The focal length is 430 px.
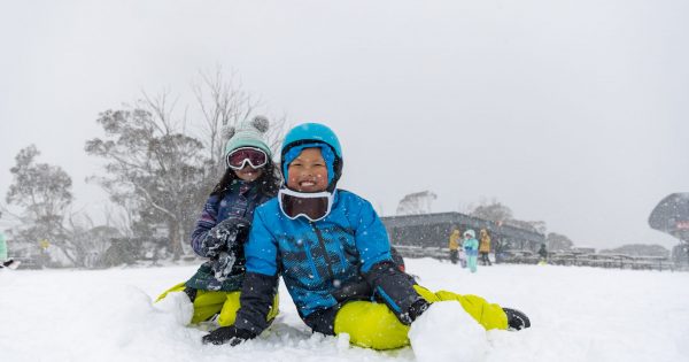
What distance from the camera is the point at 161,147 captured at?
20.5 meters

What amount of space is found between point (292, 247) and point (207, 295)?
2.91 ft

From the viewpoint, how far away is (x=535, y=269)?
1302 centimetres

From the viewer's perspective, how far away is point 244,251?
9.22 feet

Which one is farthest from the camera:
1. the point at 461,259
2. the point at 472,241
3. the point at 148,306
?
the point at 461,259

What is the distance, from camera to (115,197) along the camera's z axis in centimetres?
2627

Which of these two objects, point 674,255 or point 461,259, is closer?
point 461,259

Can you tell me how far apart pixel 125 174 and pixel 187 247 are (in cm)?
587

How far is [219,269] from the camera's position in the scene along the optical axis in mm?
2838

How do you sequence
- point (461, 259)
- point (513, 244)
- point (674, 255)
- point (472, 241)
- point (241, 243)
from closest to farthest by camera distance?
point (241, 243) < point (472, 241) < point (461, 259) < point (674, 255) < point (513, 244)

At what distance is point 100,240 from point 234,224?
38558 mm

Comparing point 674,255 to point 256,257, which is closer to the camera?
point 256,257

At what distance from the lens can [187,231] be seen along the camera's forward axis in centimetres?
2089

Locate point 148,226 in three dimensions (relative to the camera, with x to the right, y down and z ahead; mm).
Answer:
(-10938, 2566, 24219)

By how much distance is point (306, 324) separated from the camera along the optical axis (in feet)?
9.16

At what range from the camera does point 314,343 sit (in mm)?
2318

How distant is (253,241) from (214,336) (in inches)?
21.5

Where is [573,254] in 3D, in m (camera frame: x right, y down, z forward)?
(12.57, 4.03, 23.78)

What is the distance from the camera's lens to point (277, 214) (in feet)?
8.32

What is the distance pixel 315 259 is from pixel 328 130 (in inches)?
29.7

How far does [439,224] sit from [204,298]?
2540 cm

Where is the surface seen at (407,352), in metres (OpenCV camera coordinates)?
(0.30, 0.83, 2.10)

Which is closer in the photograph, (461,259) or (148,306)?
(148,306)
